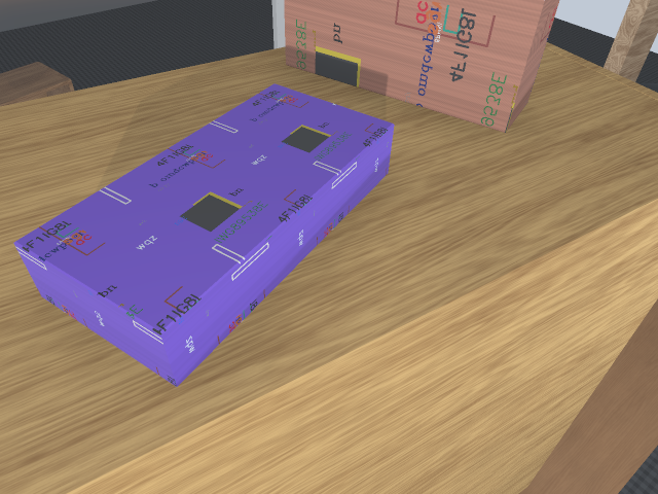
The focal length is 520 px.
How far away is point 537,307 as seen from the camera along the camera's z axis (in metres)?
0.33

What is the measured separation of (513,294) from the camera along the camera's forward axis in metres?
0.30

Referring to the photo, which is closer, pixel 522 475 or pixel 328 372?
pixel 328 372

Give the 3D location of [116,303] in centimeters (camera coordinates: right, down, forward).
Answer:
(-8.4, 2.2, 20.6)

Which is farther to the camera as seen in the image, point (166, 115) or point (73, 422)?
point (166, 115)

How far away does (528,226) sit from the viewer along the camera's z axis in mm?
305

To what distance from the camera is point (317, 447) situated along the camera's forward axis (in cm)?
28.2

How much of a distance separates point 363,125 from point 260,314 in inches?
5.20

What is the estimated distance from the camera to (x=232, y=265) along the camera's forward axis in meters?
0.22

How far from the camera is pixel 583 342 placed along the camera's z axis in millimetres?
446

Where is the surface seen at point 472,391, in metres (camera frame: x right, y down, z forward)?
(0.100, 0.101, 0.367)

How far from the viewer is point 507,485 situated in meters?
0.68

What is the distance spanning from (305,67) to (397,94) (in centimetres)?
8.6

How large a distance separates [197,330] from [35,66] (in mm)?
1519

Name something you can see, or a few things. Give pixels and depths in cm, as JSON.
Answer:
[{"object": "box", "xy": [208, 226], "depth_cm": 24.1}]

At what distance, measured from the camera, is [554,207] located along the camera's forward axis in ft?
1.05

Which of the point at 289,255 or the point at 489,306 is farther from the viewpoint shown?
the point at 489,306

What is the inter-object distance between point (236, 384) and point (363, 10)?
291mm
